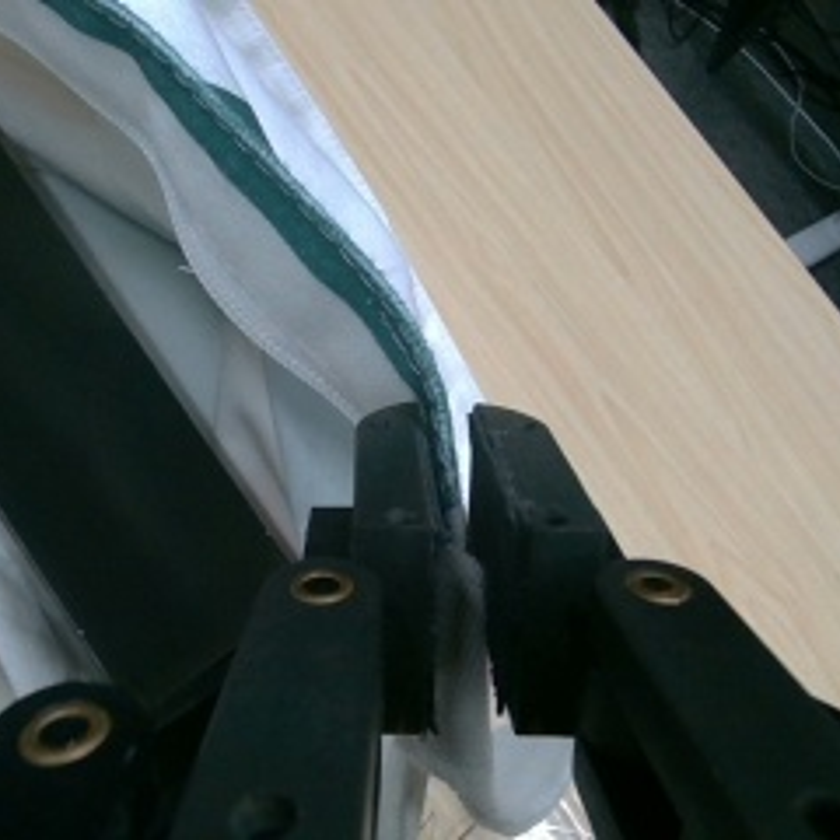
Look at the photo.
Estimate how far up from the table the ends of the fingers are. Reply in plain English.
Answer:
To bring its tips level with the table, the hand must descend 141 millimetres.
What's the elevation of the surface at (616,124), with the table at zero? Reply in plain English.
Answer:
Measured up from the table, the surface at (616,124) is at 0 millimetres.
